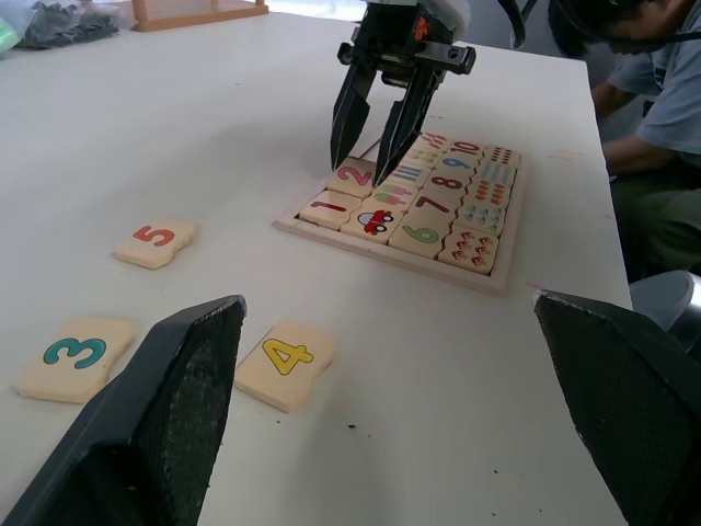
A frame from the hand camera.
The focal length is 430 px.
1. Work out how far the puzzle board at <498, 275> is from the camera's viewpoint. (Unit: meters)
0.222 m.
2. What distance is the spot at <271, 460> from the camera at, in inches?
5.3 in.
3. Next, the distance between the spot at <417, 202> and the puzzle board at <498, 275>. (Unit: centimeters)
7.5 cm.
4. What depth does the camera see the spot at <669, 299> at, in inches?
16.2 in.
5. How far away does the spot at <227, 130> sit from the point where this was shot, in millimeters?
341 mm.
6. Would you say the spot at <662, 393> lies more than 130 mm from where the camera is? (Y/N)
N.
